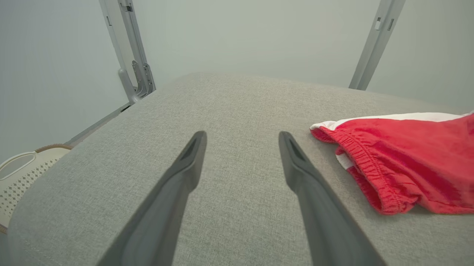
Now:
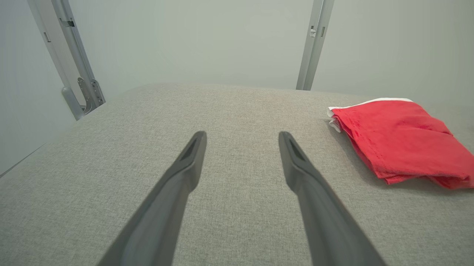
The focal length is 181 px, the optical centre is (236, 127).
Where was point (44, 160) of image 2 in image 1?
[110, 139]
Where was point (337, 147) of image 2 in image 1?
hidden
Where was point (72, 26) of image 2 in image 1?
[130, 11]
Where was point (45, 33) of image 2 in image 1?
[107, 16]
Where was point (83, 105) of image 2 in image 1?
[135, 87]
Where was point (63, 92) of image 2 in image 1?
[120, 73]
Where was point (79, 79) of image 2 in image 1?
[133, 62]
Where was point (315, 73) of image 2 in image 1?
[374, 71]
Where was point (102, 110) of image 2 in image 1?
[158, 95]
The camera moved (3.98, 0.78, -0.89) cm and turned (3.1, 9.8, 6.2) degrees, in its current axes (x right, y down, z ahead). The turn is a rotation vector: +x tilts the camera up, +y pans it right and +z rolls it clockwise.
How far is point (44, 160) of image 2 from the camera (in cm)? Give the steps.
In image 1: (110, 139)
Lens distortion: too large to triangulate
Depth ~ 25.5 cm
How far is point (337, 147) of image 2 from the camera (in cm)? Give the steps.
In image 1: hidden, so can't triangulate
Depth ~ 27.2 cm
